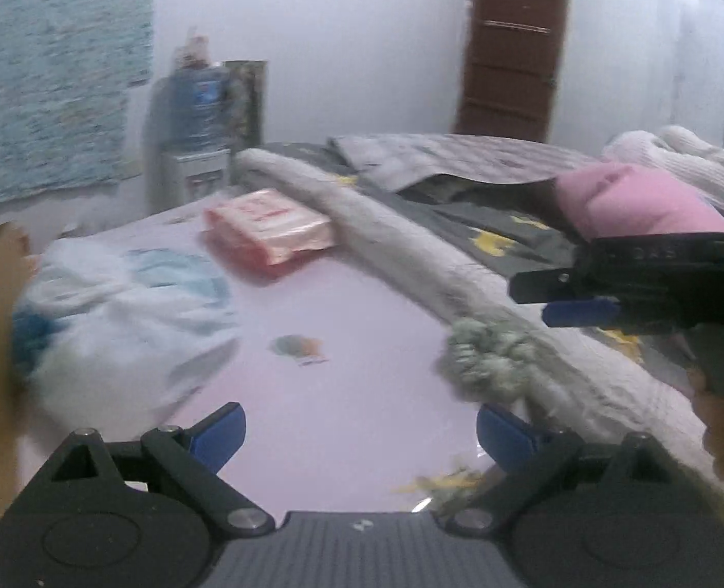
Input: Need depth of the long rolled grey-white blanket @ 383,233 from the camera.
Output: Around 474 mm.
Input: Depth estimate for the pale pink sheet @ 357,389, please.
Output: Around 325 mm.
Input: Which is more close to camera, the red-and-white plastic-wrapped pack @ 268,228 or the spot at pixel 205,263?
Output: The spot at pixel 205,263.
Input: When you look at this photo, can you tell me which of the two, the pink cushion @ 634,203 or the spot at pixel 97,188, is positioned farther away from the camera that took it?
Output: The spot at pixel 97,188.
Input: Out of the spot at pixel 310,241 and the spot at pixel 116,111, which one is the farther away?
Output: The spot at pixel 116,111.
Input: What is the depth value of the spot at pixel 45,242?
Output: Around 1372 mm.
